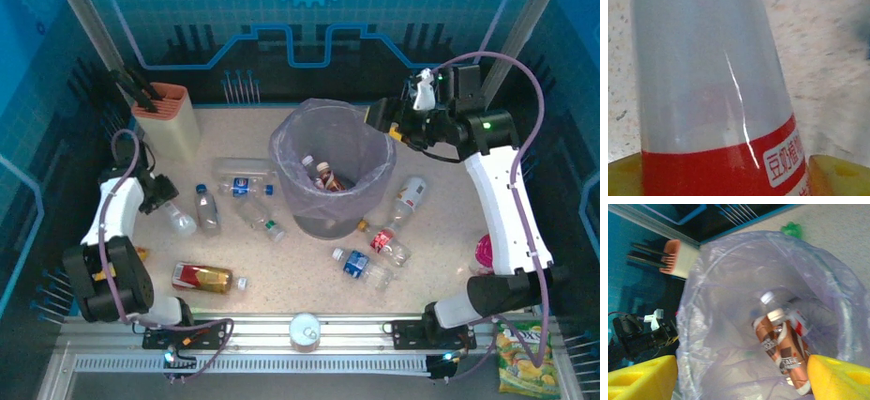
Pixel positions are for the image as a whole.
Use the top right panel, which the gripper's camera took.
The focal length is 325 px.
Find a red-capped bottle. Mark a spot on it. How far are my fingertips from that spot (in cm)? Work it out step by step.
Where the fingertips would meet: pixel (737, 170), depth ≈ 9.3 cm
Red-capped bottle: pixel (704, 94), depth ≈ 6.9 cm
Forward = object depth - fingertip depth = 6.9 - 9.3 = -2.4 cm
Right of the fingertips ≈ -0.7 cm
Down from the fingertips ≈ -2.5 cm
Total distance = √(forward² + right² + down²) = √((-2.4)² + (-0.7)² + (-2.5)²) = 3.5 cm
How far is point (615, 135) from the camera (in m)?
0.19
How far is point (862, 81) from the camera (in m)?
0.21
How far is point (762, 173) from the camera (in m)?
0.07
